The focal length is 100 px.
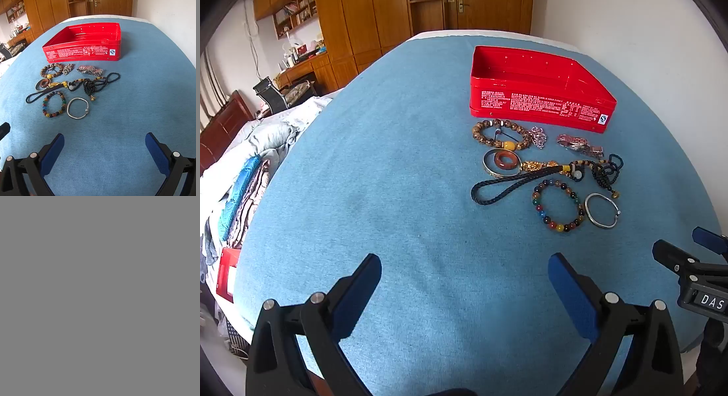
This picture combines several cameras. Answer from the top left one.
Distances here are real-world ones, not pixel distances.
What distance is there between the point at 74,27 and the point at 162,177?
59.8 centimetres

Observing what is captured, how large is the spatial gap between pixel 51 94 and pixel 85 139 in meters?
0.133

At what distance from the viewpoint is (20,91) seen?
0.246 metres

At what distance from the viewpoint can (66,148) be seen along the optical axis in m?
0.152

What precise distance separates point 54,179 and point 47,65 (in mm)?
309

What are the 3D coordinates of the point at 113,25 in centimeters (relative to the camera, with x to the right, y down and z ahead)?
(6.2, -33.0, 35.7)

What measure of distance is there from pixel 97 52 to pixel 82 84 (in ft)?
0.351

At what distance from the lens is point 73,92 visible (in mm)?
222

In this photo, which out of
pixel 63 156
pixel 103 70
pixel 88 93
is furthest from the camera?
pixel 103 70

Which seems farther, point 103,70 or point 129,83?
point 103,70

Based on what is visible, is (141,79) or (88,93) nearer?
(88,93)

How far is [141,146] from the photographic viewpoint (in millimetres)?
142

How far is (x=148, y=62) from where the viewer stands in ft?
0.901

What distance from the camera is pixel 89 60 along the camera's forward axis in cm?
28.9

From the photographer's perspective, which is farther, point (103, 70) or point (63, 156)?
point (103, 70)

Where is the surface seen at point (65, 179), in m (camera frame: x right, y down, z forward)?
(-0.058, 0.133, 0.118)

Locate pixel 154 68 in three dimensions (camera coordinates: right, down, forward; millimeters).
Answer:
(166, -91, 257)

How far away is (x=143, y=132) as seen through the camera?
0.157 meters

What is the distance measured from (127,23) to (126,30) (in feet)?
0.741

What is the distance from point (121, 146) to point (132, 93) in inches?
4.51

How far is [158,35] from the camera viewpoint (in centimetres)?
46.7

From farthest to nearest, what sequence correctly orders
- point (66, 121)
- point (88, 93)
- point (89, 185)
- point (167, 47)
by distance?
point (167, 47)
point (88, 93)
point (66, 121)
point (89, 185)

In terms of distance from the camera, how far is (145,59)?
28.7 centimetres
